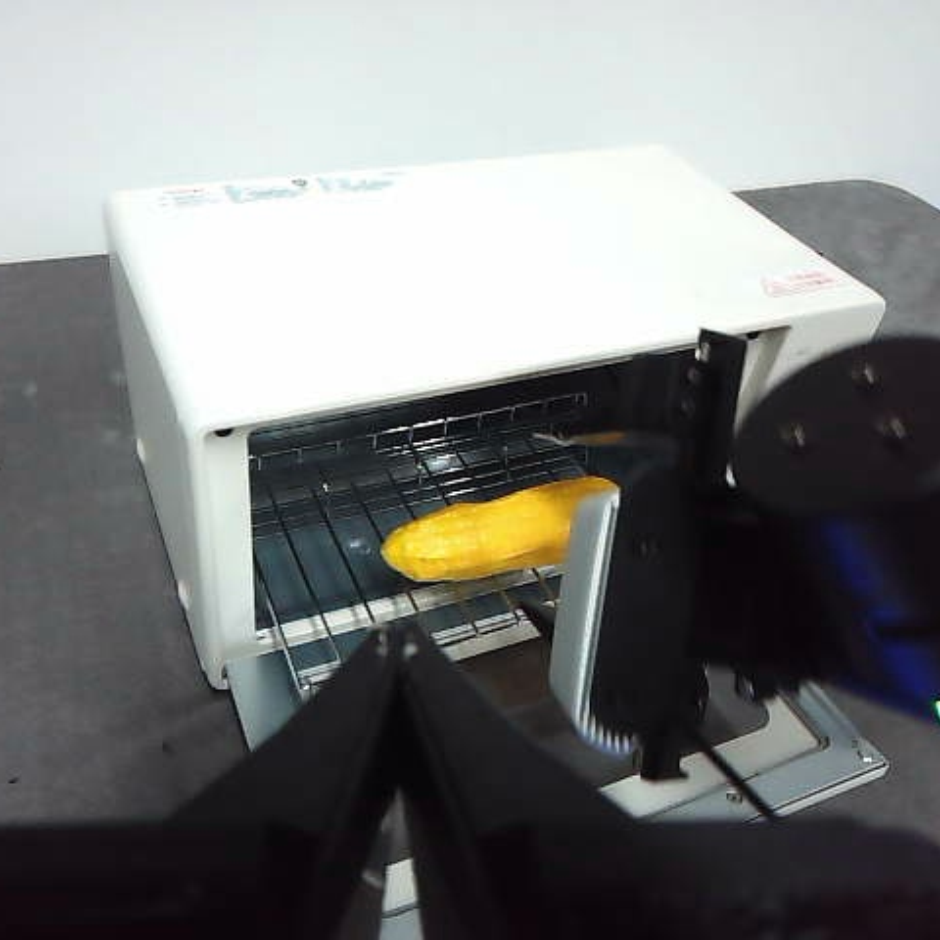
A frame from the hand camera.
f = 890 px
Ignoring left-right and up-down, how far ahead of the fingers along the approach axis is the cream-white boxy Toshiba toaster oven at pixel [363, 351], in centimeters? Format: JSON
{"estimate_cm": 27}
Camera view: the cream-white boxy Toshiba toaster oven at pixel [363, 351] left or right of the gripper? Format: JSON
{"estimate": "left"}
